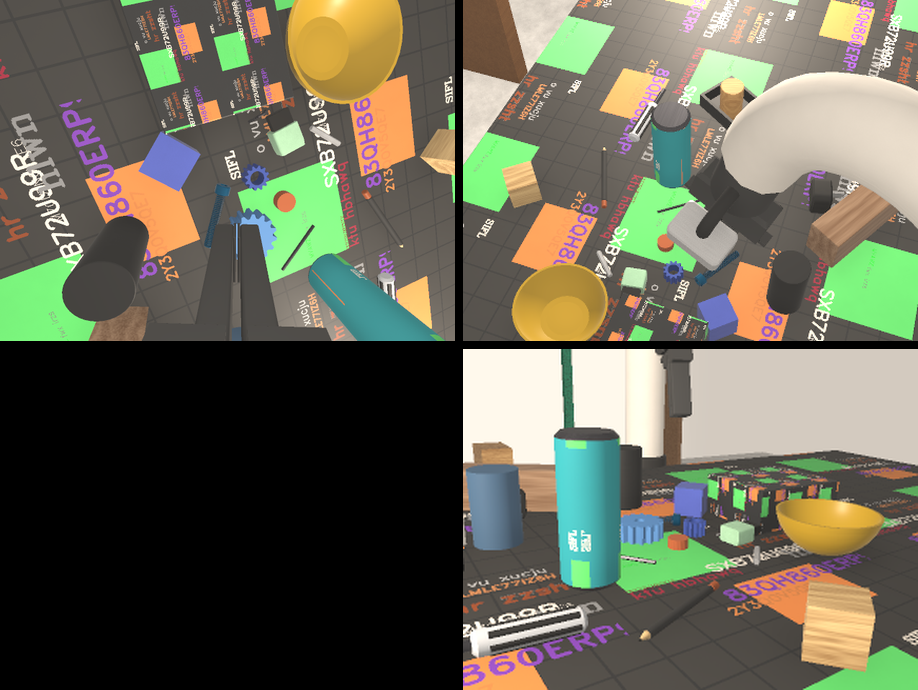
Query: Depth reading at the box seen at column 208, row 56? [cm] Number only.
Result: 17.5
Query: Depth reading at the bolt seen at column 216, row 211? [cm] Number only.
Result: 24.4
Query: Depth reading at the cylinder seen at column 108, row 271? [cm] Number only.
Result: 15.9
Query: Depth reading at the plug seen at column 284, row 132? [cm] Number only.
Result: 23.4
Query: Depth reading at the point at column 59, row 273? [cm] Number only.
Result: 23.3
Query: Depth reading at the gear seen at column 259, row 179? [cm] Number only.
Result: 25.3
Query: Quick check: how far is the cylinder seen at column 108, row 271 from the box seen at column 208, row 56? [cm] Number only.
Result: 16.8
